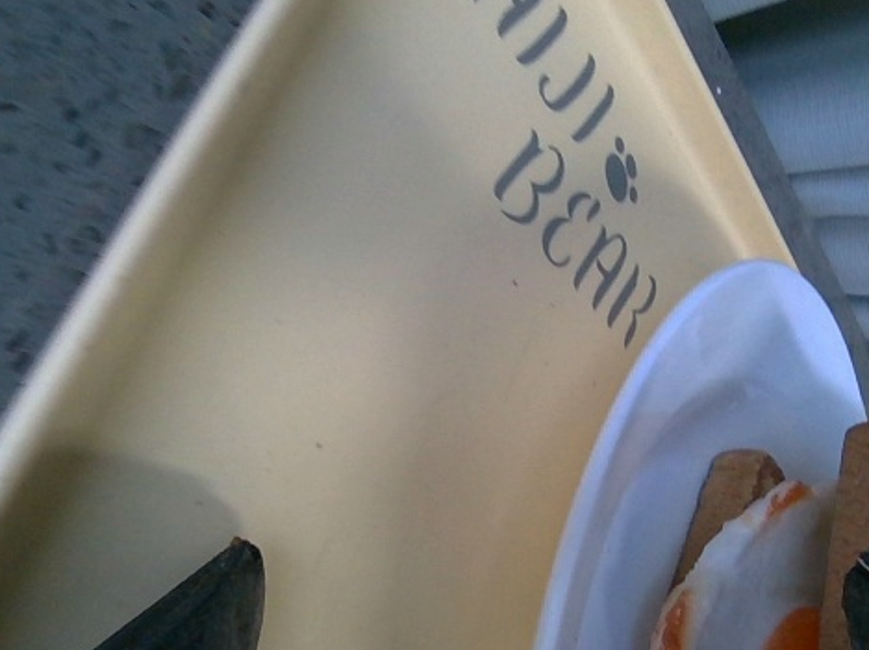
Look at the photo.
**Sweeping your eyes across from the left edge, would the round white shallow plate @ x=747, y=367 be seen before or after the midpoint?**
after

**On a round trip from its current spot to the white-and-orange fried egg @ x=734, y=643 and back, does the gripper's outbound leg head left in the camera view?**
no

